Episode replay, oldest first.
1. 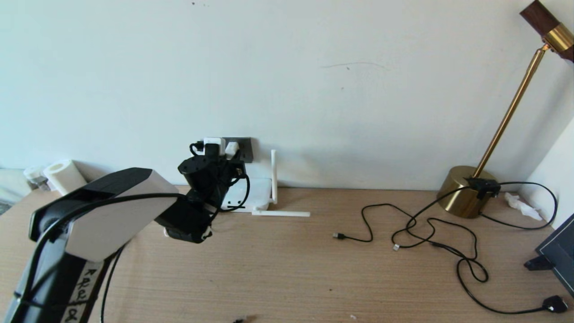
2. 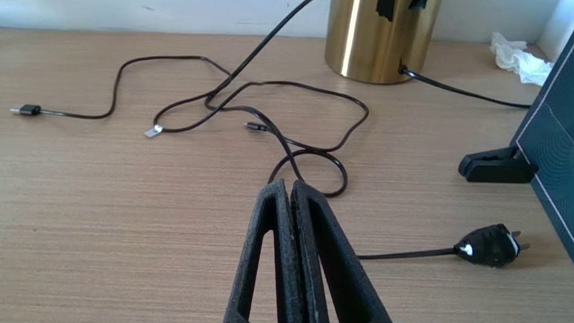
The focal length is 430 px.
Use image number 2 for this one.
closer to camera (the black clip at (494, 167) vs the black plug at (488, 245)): the black plug
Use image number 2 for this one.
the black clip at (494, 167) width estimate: 0.032 metres
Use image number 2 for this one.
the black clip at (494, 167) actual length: 0.074 metres
